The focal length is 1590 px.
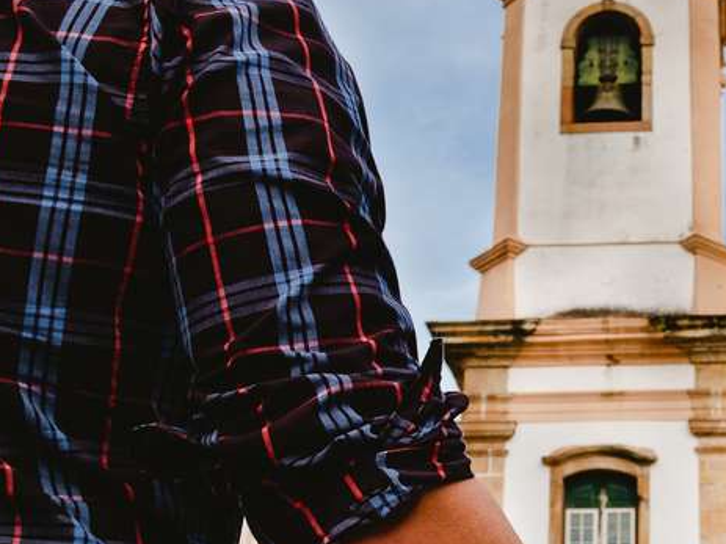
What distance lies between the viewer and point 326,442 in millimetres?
1461

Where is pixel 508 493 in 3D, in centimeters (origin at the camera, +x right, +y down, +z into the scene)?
(190, 289, 2070)

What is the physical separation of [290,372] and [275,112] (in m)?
0.29

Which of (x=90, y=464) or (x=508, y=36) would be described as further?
(x=508, y=36)

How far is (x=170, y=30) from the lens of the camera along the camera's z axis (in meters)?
1.72

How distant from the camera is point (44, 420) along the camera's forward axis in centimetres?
155

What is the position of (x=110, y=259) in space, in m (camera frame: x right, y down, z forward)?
(-0.25, -0.01, 1.64)

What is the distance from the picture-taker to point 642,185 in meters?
22.4

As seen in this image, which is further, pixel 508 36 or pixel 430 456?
pixel 508 36

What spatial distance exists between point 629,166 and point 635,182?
0.28 metres

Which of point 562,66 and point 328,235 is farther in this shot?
point 562,66

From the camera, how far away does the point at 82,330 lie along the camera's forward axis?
5.27 feet

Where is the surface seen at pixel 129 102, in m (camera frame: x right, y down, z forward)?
(-0.24, -0.17, 1.68)

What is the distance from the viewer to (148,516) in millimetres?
1580

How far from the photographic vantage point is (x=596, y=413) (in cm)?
2101

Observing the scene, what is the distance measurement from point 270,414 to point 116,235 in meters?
0.28

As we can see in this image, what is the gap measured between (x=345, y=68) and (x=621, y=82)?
22.0 meters

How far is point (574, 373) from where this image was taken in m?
21.4

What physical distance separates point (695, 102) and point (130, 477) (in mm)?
21906

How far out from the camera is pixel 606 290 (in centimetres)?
2184

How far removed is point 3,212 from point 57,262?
0.07 meters
